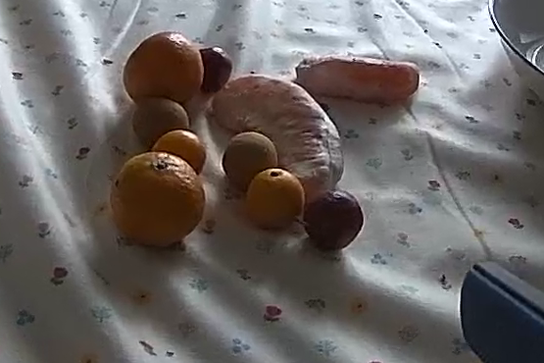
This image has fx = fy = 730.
Measured across, the small orange @ (x=155, y=200) comes to 39 mm.
The estimated depth of the small orange @ (x=155, y=200) from the camera is 296 mm.
